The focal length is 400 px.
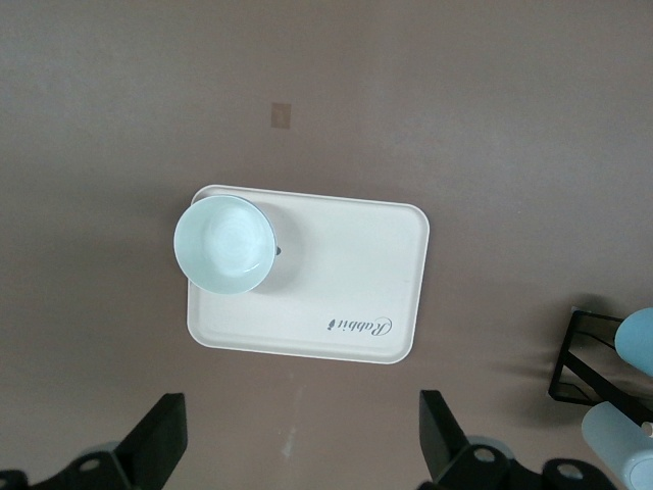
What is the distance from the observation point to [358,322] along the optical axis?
539 mm

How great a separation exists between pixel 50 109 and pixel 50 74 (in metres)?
0.04

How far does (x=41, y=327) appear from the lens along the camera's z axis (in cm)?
54.6

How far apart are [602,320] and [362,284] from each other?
33.3 cm

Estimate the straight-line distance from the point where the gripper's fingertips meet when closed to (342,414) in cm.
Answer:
44.3

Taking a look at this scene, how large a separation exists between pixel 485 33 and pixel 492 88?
0.06 m

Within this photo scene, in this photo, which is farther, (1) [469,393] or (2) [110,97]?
(1) [469,393]

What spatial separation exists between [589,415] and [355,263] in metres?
0.34

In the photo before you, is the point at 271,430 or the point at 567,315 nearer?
the point at 567,315

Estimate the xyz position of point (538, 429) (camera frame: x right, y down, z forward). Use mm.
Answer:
(305, 263, 573)

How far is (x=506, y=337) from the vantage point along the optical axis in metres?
0.55

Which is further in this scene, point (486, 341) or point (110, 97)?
point (486, 341)

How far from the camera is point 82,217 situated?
0.51 metres

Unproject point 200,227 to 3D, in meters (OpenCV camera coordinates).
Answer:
(-0.158, -0.027, 0.483)

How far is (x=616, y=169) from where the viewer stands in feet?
1.63

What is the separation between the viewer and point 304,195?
505mm

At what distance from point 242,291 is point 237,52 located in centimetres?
28.7

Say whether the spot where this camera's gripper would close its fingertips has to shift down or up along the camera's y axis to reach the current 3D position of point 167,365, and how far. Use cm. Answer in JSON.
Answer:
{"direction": "down", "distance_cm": 10.2}

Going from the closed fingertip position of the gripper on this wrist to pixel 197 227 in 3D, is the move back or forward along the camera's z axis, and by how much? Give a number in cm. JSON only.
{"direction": "forward", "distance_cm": 31.5}

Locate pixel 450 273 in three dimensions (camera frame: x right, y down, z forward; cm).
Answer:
(16.1, 3.1, 52.7)

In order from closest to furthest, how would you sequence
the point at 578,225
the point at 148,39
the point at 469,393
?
1. the point at 148,39
2. the point at 578,225
3. the point at 469,393

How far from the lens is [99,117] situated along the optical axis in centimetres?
48.9

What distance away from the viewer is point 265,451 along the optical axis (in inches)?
22.92

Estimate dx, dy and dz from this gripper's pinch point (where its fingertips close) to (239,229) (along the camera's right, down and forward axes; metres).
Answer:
(-0.103, -0.088, 0.334)

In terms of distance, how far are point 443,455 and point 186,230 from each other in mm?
411

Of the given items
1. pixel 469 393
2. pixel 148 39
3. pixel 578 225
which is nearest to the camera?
pixel 148 39

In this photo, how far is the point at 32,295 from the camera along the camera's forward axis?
537 mm
